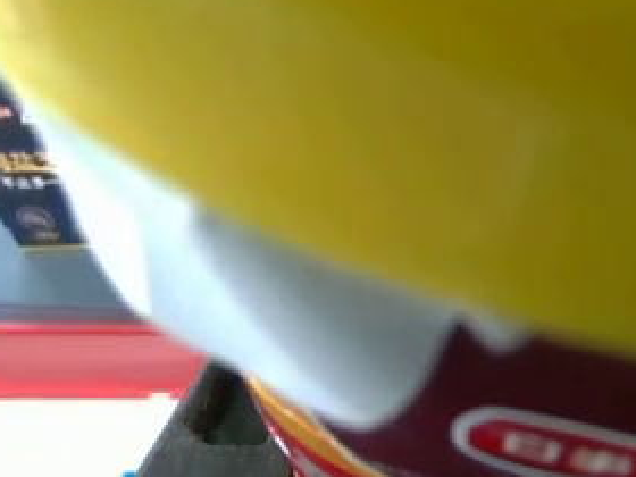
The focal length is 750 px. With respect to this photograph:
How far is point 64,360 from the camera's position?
38.6cm

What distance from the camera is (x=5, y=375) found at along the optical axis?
393mm

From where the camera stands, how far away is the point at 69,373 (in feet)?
1.273

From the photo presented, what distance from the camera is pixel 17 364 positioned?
15.36 inches

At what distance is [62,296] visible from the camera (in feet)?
1.283
